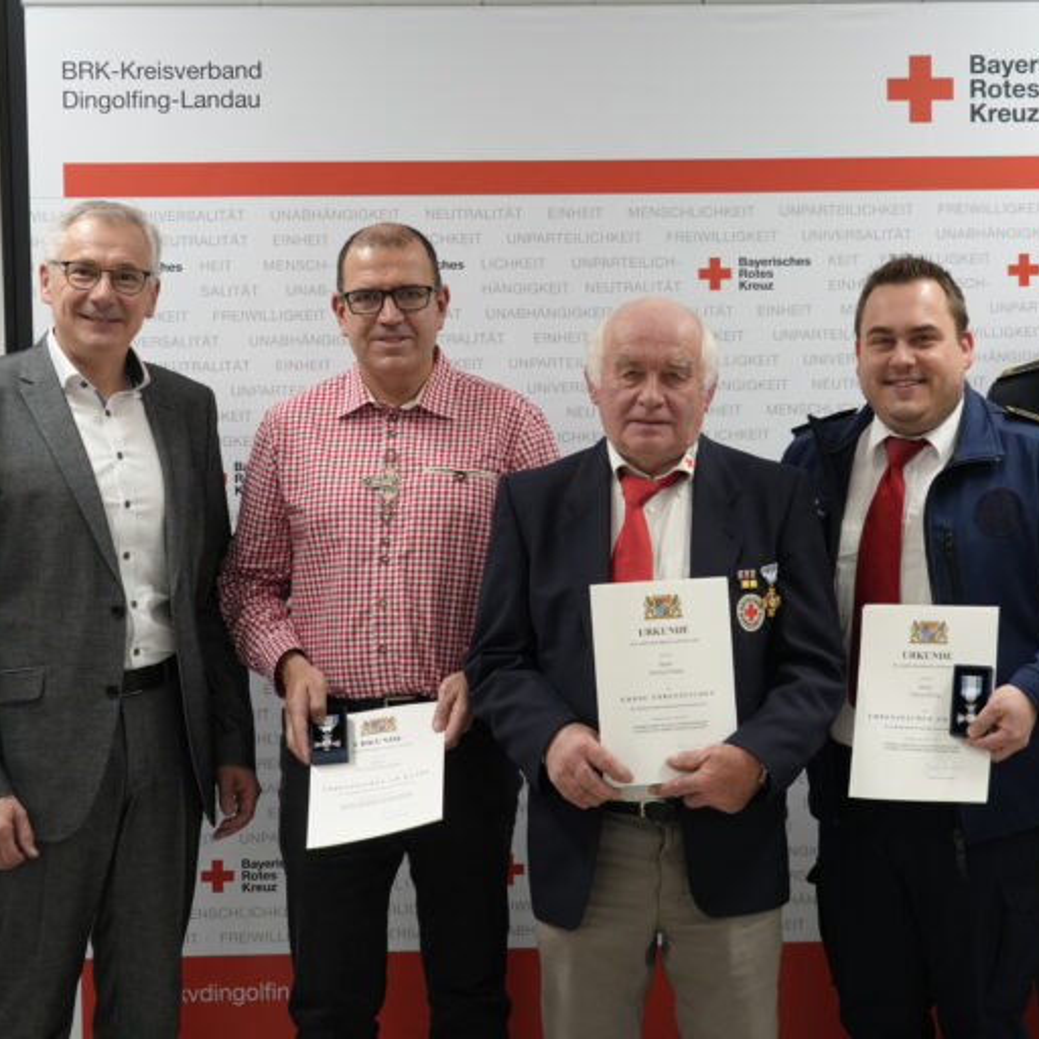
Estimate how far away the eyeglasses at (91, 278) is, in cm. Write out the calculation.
Endpoints: (49, 265), (156, 277)
Real size: about 17.2 cm
Size in the image = sqrt((156 - 49)^2 + (277 - 265)^2) = 108 px
Focal length: about 2380 px
Depth = focal length * real size / size in the image = 2380 * 17.2 / 108 = 379.0 cm
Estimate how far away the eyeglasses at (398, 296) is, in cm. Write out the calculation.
Endpoints: (341, 300), (436, 295)
Real size: about 14.9 cm
Size in the image = sqrt((436 - 341)^2 + (300 - 295)^2) = 95 px
Depth = focal length * real size / size in the image = 2380 * 14.9 / 95 = 373.3 cm
